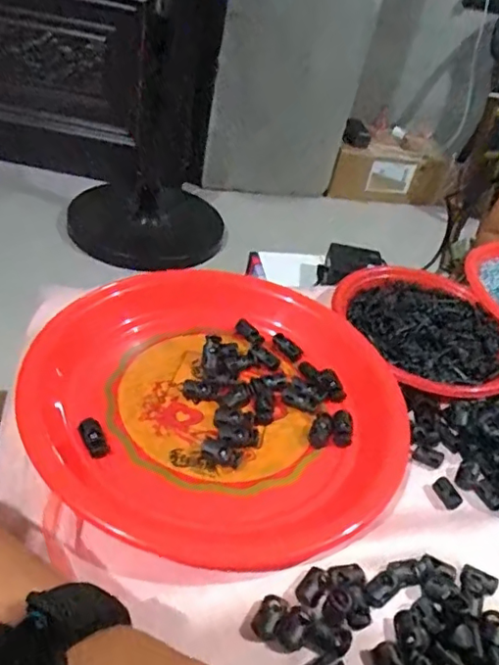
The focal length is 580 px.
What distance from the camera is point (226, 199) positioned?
1585mm

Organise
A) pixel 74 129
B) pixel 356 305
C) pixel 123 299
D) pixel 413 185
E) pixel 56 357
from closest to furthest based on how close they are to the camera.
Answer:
pixel 56 357 < pixel 123 299 < pixel 356 305 < pixel 74 129 < pixel 413 185

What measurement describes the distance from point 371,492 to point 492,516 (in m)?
0.09

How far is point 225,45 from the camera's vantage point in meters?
1.40

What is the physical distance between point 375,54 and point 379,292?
1.34 meters

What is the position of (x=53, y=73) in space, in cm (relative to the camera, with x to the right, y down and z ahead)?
(-49.7, -65.5, 145.4)

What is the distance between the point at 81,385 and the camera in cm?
40.4

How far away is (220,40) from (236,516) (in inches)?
53.15

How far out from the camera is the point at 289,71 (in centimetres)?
147.9

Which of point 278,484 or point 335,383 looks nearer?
point 278,484

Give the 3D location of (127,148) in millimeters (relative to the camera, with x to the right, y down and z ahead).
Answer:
(-339, -513, 1604)

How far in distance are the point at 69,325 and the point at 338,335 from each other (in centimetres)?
20.9

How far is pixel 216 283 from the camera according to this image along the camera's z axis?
48.1cm

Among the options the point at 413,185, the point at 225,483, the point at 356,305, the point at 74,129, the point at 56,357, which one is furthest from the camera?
the point at 413,185

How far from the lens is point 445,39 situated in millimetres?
1683

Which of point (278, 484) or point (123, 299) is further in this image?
point (123, 299)

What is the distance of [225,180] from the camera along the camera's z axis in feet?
5.34

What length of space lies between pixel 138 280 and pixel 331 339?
16.3 cm

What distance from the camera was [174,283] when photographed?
474mm

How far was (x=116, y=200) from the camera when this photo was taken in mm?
1450

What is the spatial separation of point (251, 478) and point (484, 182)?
2.546 feet

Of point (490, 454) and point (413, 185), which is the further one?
point (413, 185)

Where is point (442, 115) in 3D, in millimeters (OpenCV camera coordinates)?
(605, -682, 1822)
